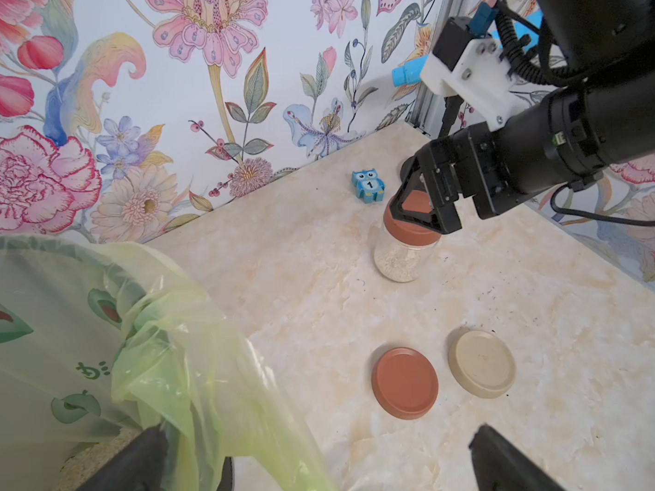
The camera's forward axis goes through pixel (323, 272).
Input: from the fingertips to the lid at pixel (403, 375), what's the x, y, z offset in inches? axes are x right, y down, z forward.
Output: (4.2, 3.1, 12.0)
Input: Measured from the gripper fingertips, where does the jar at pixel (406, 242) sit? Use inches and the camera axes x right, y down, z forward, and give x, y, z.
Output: (4.6, -3.3, 12.8)
